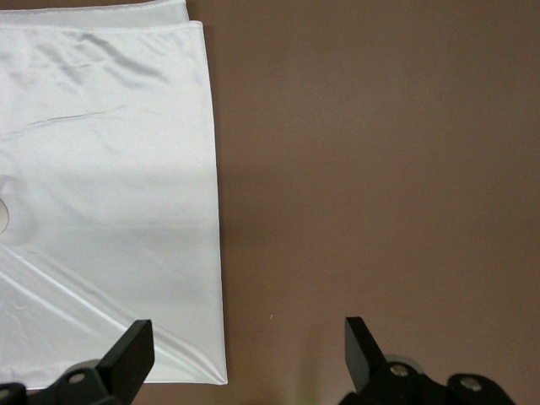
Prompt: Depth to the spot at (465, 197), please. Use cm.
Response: 58.2 centimeters

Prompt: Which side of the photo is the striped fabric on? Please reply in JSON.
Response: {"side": "left", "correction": "the fabric is plain, not striped"}

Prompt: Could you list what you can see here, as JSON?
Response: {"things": ["folded white cloth", "small round pale object at the left edge", "brown surface", "two black gripper fingers"]}

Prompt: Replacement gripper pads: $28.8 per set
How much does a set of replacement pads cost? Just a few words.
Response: $28.8 per set

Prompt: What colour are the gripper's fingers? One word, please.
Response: Black

